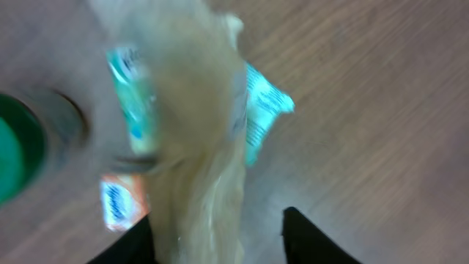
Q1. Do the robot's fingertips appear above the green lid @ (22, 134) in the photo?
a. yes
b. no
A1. b. no

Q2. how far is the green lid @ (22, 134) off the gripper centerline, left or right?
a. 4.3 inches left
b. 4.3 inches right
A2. a. 4.3 inches left

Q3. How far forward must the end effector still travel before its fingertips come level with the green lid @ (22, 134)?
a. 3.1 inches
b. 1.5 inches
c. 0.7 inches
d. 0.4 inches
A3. b. 1.5 inches

